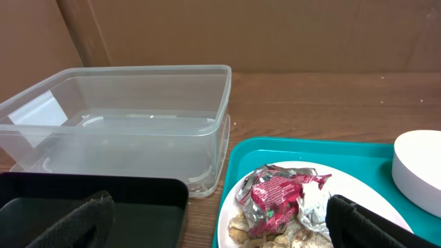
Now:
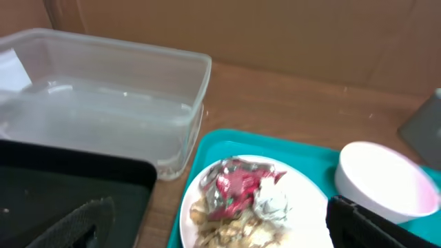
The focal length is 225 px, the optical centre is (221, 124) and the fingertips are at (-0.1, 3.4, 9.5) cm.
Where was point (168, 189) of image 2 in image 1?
[202, 207]
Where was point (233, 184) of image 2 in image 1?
[271, 194]
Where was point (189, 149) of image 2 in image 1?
[220, 163]
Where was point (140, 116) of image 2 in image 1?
[164, 133]
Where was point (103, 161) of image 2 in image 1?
[133, 185]
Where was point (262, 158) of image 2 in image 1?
[301, 163]
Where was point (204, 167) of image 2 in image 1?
[238, 180]
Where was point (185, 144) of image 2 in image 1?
[215, 157]
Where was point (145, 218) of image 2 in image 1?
[181, 240]
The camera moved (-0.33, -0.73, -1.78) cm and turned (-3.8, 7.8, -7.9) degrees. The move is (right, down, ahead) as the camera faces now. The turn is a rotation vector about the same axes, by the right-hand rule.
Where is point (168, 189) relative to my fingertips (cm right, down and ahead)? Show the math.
In image 1: (202, 207)
Lens distortion: small
Corrected for the turn = (202, 207) rotated by (3.8, -7.8, 7.9) degrees = (161, 187)
Shift in x = 161 − 168 = -7 px, too small to triangulate
Depth ≈ 29.6 cm
Right of the camera = (x − centre x) × depth / focal length = (168 − 221) × 29.6 / 225 = -7.0 cm
Down from the camera = (y − centre y) × depth / focal length = (189 − 124) × 29.6 / 225 = 8.6 cm
From the fingertips = (right, down, depth) − fingertips = (-7.0, 8.6, 29.6) − (-0.1, 3.4, 9.5) = (-6.9, 5.2, 20.1) cm
Between the fingers? no
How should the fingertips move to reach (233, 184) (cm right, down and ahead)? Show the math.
In image 1: (271, 194)
Lens distortion: small
Corrected for the turn = (271, 194) rotated by (3.8, -7.8, 7.9) degrees = (230, 181)
Shift in x = 230 − 233 = -3 px, too small to triangulate
Depth ≈ 22.4 cm
Right of the camera = (x − centre x) × depth / focal length = (233 − 221) × 22.4 / 225 = 1.2 cm
Down from the camera = (y − centre y) × depth / focal length = (184 − 124) × 22.4 / 225 = 6.0 cm
From the fingertips = (right, down, depth) − fingertips = (1.2, 6.0, 22.4) − (-0.1, 3.4, 9.5) = (1.3, 2.6, 12.9) cm
Between the fingers? no
